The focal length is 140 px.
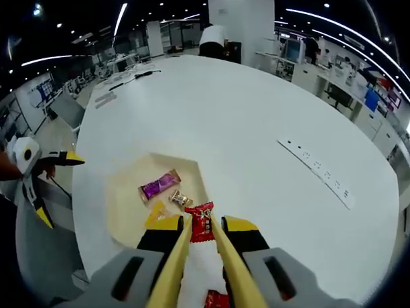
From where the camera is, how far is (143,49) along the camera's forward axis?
14.526ft

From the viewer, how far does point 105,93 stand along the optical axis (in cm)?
75.6

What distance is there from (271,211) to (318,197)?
0.436ft

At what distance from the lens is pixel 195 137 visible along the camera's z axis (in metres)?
0.376

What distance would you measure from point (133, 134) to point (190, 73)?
624mm

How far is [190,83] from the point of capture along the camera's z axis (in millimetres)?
669

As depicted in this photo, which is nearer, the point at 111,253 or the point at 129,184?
the point at 111,253

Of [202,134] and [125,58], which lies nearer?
[202,134]

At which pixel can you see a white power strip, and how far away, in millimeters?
[319, 173], 274 millimeters

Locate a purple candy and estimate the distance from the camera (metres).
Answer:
(159, 186), 0.256 metres

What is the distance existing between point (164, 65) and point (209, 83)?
722mm

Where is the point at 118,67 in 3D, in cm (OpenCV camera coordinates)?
(-313.6, -317.1, 368.3)

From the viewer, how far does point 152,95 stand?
599mm

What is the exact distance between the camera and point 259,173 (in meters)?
0.291

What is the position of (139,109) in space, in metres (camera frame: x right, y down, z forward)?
(-0.263, -0.179, 0.508)

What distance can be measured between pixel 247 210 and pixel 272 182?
8.8 cm

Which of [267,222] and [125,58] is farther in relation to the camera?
[125,58]

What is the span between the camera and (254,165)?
0.307 meters

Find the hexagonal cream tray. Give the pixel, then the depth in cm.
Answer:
[122,200], 25.0 cm

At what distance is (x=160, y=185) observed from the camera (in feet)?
0.844
